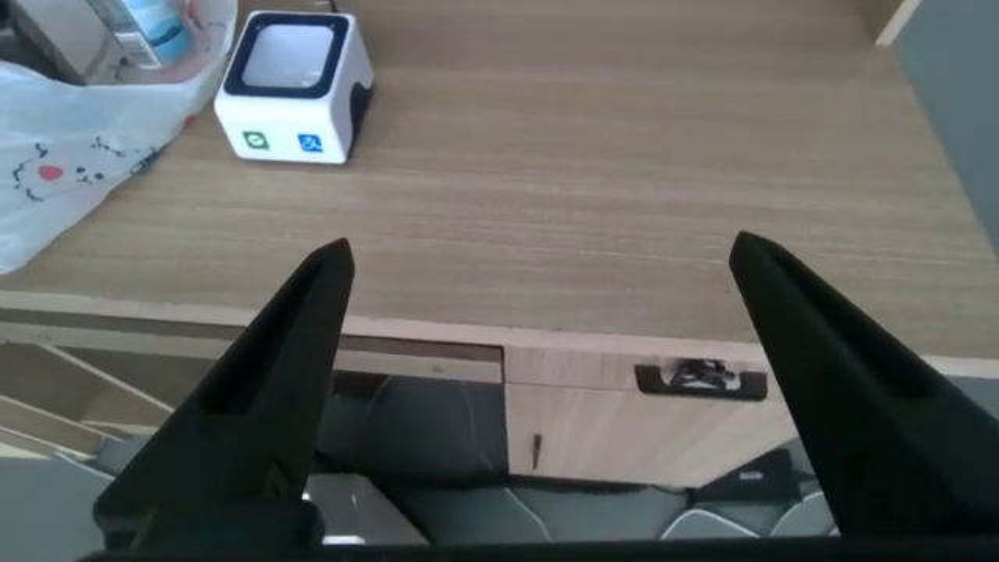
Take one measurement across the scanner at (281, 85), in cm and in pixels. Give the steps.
Actual span ≈ 11.7 cm
Endpoints: (221, 82), (369, 91)
Span in the image = √((369 - 221)² + (91 - 82)²) = 148 px
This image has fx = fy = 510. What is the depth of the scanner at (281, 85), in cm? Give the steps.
Depth = focal length · actual span / span in the image = 510 · 11.7 / 148 = 40.3 cm
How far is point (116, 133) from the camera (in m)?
0.39
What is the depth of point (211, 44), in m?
0.44
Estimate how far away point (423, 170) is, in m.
0.43
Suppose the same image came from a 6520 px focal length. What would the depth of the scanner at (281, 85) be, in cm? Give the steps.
Depth = focal length · actual span / span in the image = 6520 · 11.7 / 148 = 515.4 cm
